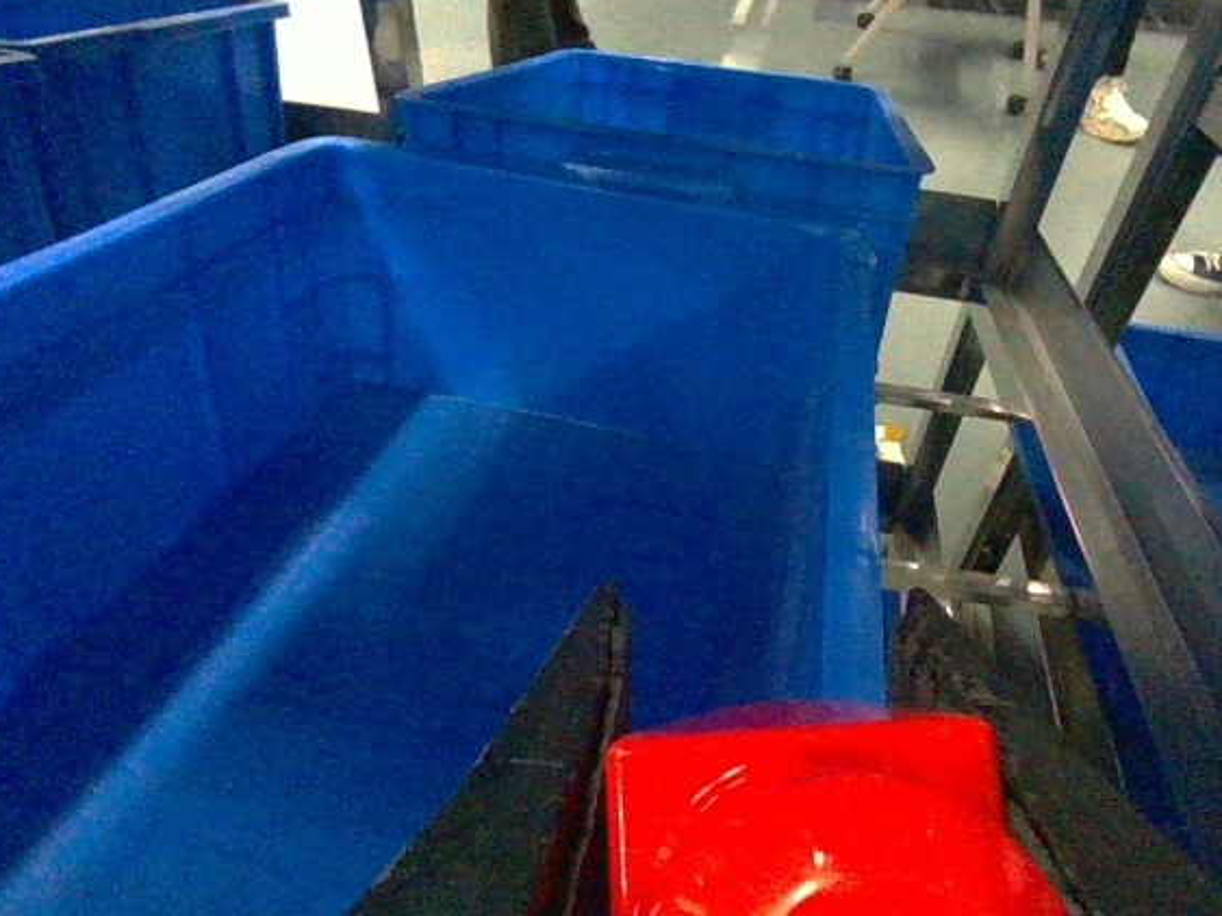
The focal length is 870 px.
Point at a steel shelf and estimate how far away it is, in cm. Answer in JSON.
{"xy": [1144, 506], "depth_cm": 53.6}
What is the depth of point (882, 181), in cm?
51.8
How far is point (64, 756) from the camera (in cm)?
33.7
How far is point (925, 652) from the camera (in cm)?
8.3
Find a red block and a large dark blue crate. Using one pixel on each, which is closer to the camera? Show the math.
Red block: at (806, 817), depth ≈ 6.3 cm
Large dark blue crate: at (187, 374), depth ≈ 41.0 cm
Compare the depths: 6.3 < 41.0
Closer: red block
